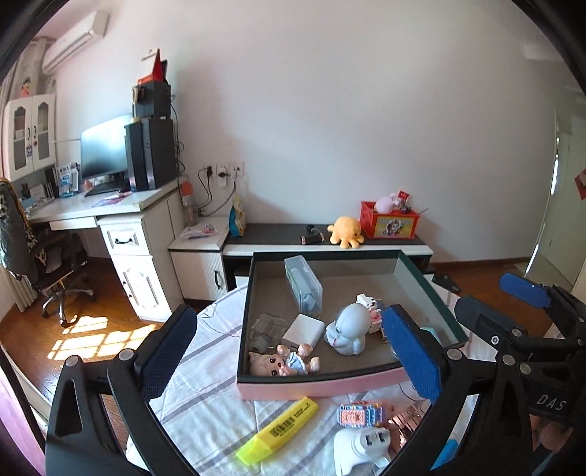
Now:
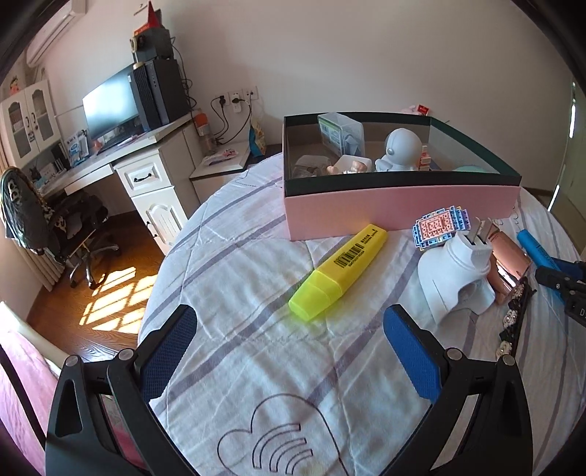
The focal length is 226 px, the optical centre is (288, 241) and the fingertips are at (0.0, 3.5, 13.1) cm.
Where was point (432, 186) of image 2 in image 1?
[363, 376]
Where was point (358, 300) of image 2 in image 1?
[284, 454]
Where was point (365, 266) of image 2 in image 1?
[294, 433]
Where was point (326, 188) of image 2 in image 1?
[271, 381]
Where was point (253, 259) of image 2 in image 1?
[214, 414]
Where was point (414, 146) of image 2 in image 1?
[363, 323]
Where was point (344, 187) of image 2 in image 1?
[286, 381]
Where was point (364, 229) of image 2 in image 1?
[299, 402]
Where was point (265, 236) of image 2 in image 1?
[223, 393]
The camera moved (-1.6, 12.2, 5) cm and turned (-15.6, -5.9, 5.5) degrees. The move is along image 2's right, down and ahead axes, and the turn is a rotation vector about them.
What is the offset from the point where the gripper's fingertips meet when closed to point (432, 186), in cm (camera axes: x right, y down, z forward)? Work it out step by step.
Match in image 1: (363, 376)
Lens distortion: too large to triangulate
Depth ≈ 16.1 cm
Right of the camera ≈ 12.4 cm
Down from the camera ≈ -4.7 cm
Offset = (right, down, depth) - fingertips = (12.4, -4.7, 16.1) - (0.0, 3.5, 13.1) = (12.4, -8.2, 3.0) cm
Is that point where the fingertips would close? no
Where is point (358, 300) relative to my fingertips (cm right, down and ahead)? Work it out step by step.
Match in image 1: (284, 454)
Lens distortion: too large to triangulate
Depth ≈ 14.5 cm
Right of the camera ≈ 4.8 cm
Down from the camera ≈ 4.0 cm
Offset = (right, down, depth) - fingertips = (4.8, 4.0, 14.5) - (0.0, 3.5, 13.1) = (4.8, 0.5, 1.4) cm
Is that point where the fingertips would close? maybe
